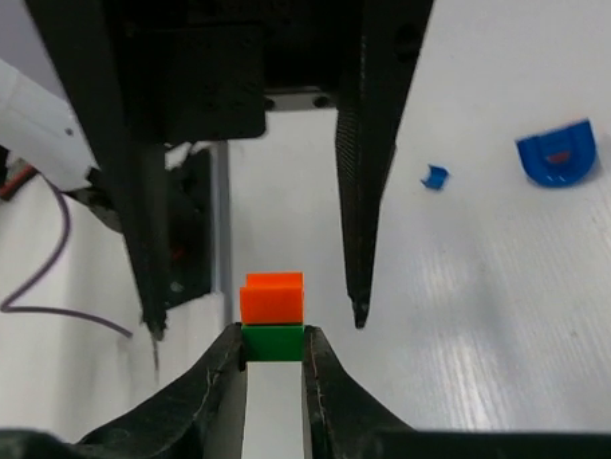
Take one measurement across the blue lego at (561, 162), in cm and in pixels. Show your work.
Real span: about 3.9 cm
Edges: (552, 131), (569, 186)
Apparent span = sqrt((569 - 552)^2 + (186 - 131)^2) = 58 px
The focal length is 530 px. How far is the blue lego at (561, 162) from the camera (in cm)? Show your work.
Depth = focal length * real span / apparent span = 530 * 3.9 / 58 = 35.6 cm
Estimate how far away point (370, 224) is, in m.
0.150
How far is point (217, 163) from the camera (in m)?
0.615
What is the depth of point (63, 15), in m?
0.123
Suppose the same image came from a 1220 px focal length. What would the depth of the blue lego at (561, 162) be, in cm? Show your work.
Depth = focal length * real span / apparent span = 1220 * 3.9 / 58 = 82.0 cm
